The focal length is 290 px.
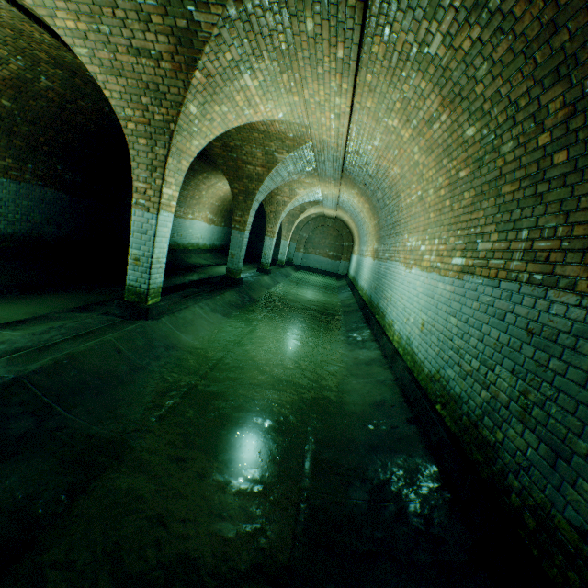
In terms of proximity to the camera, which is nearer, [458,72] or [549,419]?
[549,419]

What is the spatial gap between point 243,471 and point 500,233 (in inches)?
138

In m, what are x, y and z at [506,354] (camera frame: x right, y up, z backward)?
(1.83, -0.52, -2.53)

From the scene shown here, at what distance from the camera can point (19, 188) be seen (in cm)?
736

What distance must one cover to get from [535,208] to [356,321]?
6813 millimetres

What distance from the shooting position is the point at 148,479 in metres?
2.63

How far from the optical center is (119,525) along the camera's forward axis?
2.19m

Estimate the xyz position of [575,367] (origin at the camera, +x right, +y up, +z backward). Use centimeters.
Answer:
(177, -46, -185)

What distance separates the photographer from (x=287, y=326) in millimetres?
8211

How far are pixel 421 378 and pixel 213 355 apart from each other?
11.0ft

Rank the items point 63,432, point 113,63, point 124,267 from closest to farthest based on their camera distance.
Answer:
point 63,432 < point 113,63 < point 124,267

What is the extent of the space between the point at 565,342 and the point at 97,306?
7356 mm

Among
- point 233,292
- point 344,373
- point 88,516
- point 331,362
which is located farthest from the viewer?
point 233,292

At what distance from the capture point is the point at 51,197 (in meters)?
8.22

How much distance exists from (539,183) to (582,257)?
32.9 inches

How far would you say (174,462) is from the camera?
9.39 feet

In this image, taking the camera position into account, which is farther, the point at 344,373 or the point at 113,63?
the point at 344,373

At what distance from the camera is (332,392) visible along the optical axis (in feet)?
15.2

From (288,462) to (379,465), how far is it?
37.8 inches

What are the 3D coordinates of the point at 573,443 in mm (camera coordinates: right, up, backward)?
(1674, -893, -1759)

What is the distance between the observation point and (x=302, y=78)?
14.7 ft

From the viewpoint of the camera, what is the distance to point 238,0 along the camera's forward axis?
3.16m

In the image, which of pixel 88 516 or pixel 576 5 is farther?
pixel 88 516
